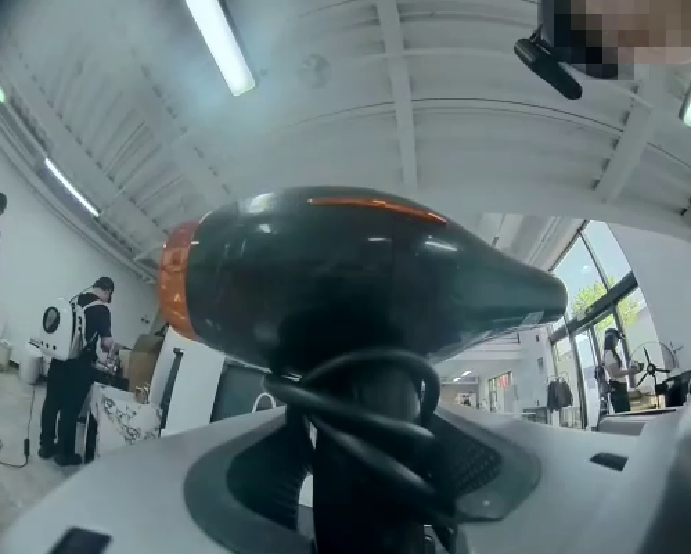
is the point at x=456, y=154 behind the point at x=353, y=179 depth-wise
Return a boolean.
false
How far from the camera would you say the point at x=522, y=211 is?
4.6 feet
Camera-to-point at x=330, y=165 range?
5.6 feet
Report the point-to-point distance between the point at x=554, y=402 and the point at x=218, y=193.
24.7 feet
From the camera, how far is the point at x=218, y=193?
6.6 feet
